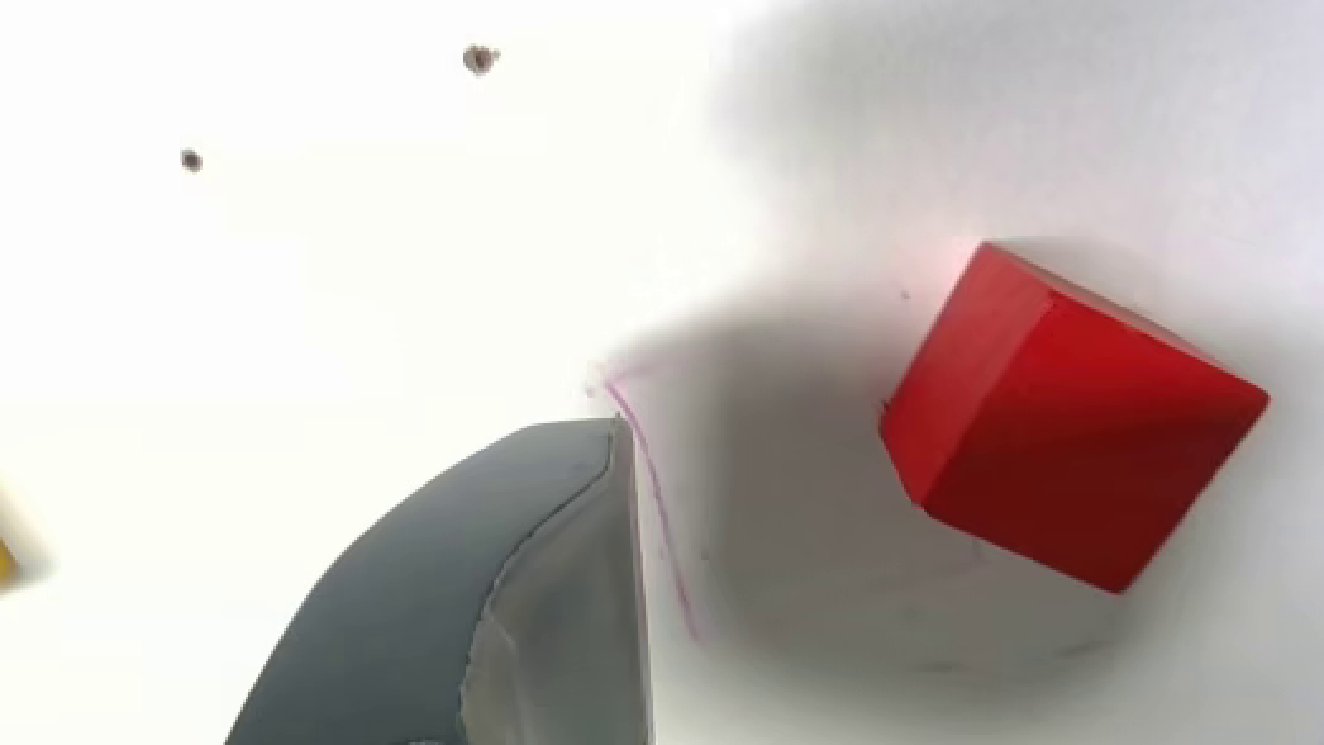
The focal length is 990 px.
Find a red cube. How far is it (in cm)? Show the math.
Pixel: (1059, 429)
Endpoints: (920, 348), (1189, 504)
Size in the image = √((1189 - 920)² + (504 - 348)²) = 311 px
Actual size ≈ 5.2 cm
Distance from the camera = focal length × actual size / size in the image = 990 × 5.2 / 311 = 16.6 cm
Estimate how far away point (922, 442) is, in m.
0.168
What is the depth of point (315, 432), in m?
0.203
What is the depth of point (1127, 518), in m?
0.157
